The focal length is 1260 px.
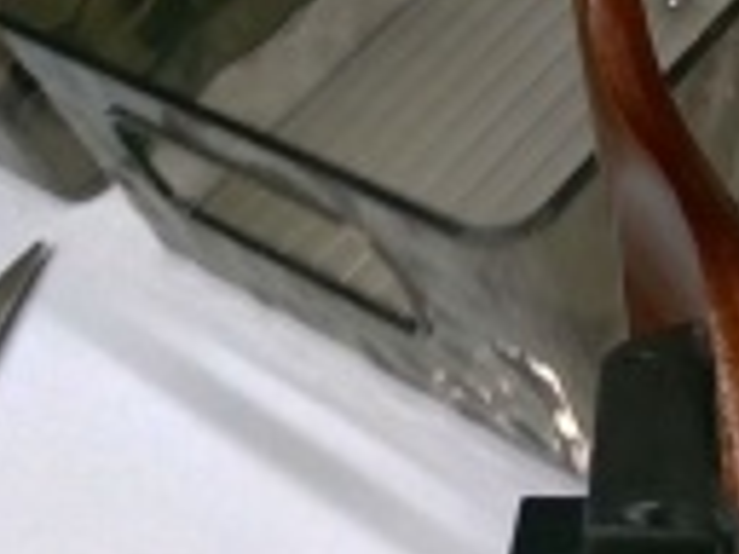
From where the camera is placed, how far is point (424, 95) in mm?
337

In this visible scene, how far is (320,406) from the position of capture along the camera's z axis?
11.11 inches

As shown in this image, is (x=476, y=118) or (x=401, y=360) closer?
(x=401, y=360)

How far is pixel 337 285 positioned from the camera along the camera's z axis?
0.260 m

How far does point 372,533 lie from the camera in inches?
10.07

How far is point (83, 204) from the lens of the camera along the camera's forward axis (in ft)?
1.174

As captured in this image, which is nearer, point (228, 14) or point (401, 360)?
point (401, 360)

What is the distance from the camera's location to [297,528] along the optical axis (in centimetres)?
26.4

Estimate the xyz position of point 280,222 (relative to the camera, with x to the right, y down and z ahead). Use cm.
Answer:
(-1.7, -1.1, 26.8)

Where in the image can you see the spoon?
(643, 77)

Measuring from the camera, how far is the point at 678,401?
0.276ft

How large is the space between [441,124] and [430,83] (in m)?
0.018

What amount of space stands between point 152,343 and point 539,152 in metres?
0.103

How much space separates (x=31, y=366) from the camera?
0.324 metres

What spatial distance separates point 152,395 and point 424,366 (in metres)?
0.076

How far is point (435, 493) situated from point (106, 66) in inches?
4.10

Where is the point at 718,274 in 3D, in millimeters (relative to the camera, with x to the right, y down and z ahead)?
(26, 0, 90)
